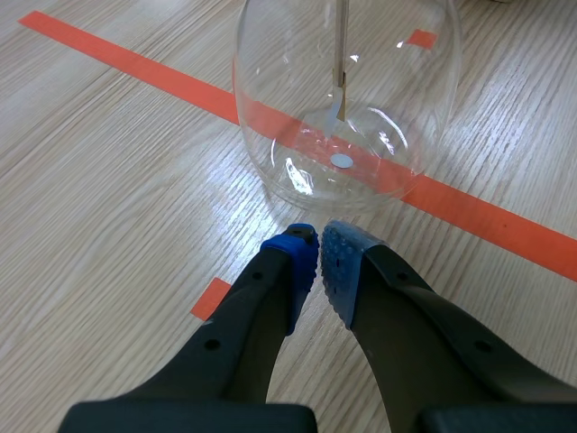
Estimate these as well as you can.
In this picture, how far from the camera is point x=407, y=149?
About 7.5 in

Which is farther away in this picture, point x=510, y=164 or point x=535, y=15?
Point x=535, y=15

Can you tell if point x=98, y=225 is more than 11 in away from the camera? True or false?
False

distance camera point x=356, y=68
About 8.9 in

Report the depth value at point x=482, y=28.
About 9.1 in

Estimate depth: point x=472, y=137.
About 7.5 in

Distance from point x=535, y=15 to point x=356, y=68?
About 4.9 in

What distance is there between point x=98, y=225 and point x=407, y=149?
About 6.7 in

